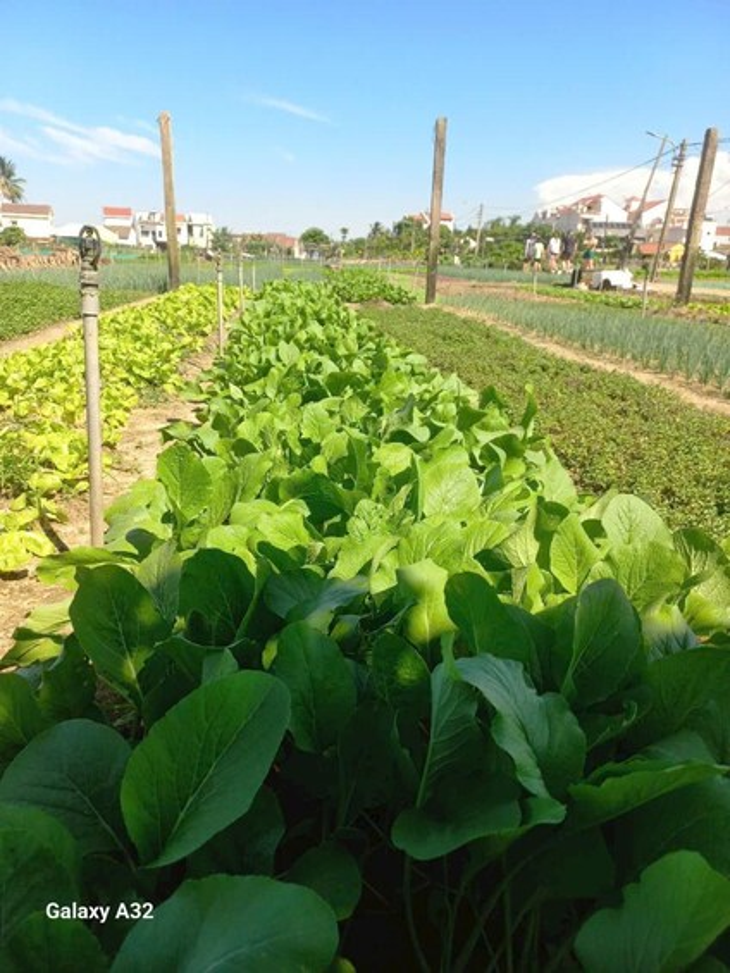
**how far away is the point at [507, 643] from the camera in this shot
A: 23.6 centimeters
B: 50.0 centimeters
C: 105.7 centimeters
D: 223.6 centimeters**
C: 105.7 centimeters

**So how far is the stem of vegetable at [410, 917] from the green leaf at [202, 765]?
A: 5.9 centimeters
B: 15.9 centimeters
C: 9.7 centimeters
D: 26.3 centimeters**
D: 26.3 centimeters

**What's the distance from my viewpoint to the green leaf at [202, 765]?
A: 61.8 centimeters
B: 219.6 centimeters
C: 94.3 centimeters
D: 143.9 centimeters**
C: 94.3 centimeters

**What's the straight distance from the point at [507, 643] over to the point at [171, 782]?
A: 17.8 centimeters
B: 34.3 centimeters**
B: 34.3 centimeters

